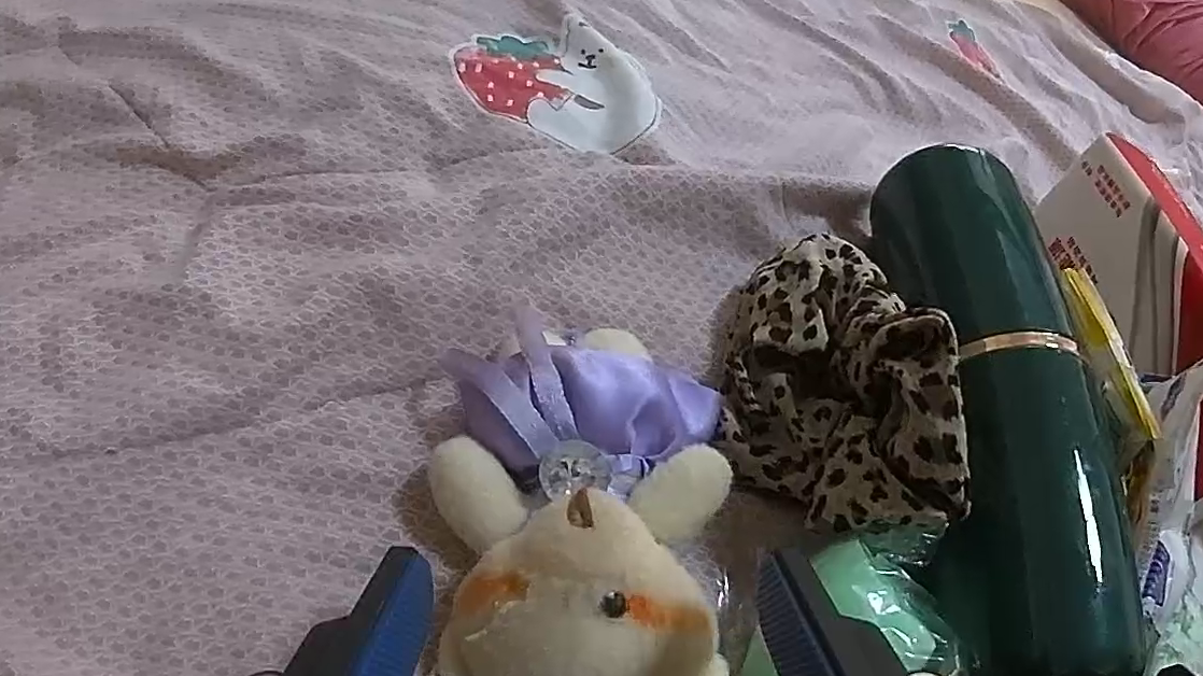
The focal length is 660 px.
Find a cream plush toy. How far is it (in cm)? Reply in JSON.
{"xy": [576, 628], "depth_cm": 12.1}
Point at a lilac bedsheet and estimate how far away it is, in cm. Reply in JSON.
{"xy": [223, 195], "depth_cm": 18.5}
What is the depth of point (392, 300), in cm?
16.8
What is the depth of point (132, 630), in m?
0.114
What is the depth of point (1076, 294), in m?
0.188
